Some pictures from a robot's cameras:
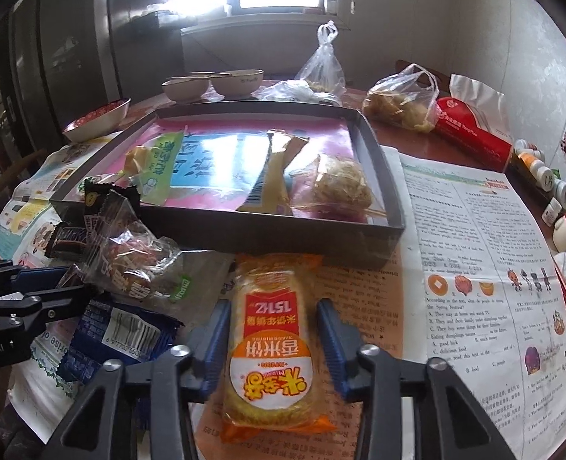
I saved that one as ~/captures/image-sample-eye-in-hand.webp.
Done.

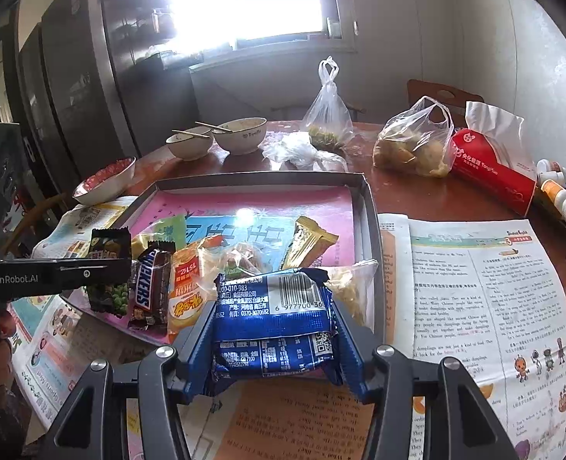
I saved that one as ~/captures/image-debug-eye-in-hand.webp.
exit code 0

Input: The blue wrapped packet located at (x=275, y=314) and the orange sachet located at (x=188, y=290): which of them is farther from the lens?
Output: Comparing how far the blue wrapped packet located at (x=275, y=314) and the orange sachet located at (x=188, y=290) are from the camera, the farther is the orange sachet.
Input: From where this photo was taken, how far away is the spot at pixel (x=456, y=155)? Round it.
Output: The camera depth at the spot at pixel (x=456, y=155) is 12 in.
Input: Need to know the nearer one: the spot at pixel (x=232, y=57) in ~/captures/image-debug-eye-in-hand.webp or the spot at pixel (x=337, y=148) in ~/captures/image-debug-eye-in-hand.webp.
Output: When the spot at pixel (x=232, y=57) in ~/captures/image-debug-eye-in-hand.webp and the spot at pixel (x=337, y=148) in ~/captures/image-debug-eye-in-hand.webp are compared by distance to the camera, the closer is the spot at pixel (x=337, y=148) in ~/captures/image-debug-eye-in-hand.webp.
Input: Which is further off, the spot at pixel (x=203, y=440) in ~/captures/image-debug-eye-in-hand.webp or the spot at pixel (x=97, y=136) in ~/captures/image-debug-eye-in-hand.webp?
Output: Of the spot at pixel (x=203, y=440) in ~/captures/image-debug-eye-in-hand.webp and the spot at pixel (x=97, y=136) in ~/captures/image-debug-eye-in-hand.webp, the more remote from the camera is the spot at pixel (x=97, y=136) in ~/captures/image-debug-eye-in-hand.webp.
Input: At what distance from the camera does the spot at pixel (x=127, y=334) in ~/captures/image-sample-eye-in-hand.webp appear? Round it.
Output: The spot at pixel (x=127, y=334) in ~/captures/image-sample-eye-in-hand.webp has a depth from the camera of 4 in.
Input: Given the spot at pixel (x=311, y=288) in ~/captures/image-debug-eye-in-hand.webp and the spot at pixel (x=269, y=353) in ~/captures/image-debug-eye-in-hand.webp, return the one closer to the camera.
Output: Looking at the spot at pixel (x=311, y=288) in ~/captures/image-debug-eye-in-hand.webp and the spot at pixel (x=269, y=353) in ~/captures/image-debug-eye-in-hand.webp, the camera sits closer to the spot at pixel (x=269, y=353) in ~/captures/image-debug-eye-in-hand.webp.
